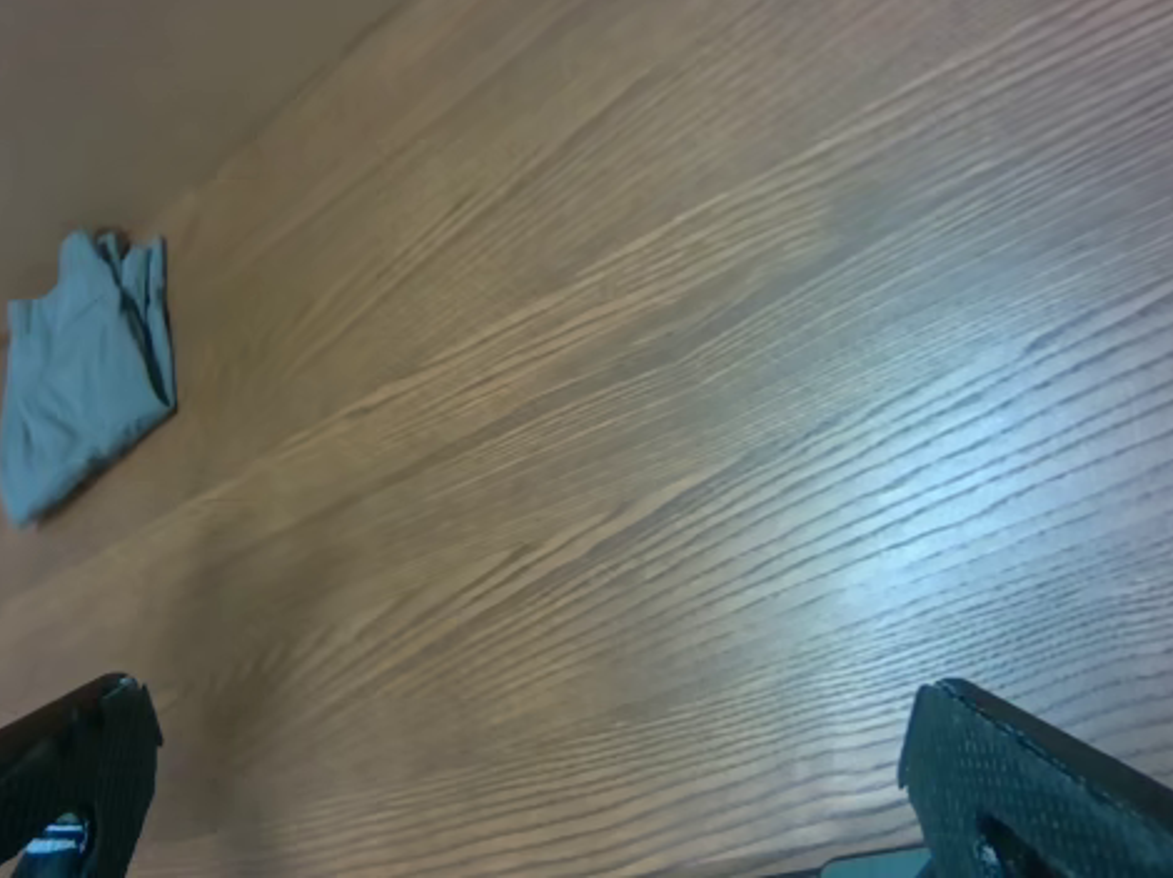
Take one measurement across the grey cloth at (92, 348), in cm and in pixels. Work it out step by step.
Physical span ≈ 27.8 cm
Edges: (81, 483), (102, 234)
Apparent span = √((102 − 81)² + (483 − 234)²) = 250 px
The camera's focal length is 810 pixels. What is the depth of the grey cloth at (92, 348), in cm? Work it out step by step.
Distance = focal length × physical span ÷ apparent span = 810 × 27.8 ÷ 250 = 90.1 cm
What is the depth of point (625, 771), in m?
0.445
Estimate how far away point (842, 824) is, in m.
0.360
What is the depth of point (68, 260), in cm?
88.5
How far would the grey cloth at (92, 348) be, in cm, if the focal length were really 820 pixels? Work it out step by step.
Distance = focal length × physical span ÷ apparent span = 820 × 27.8 ÷ 250 = 91.2 cm
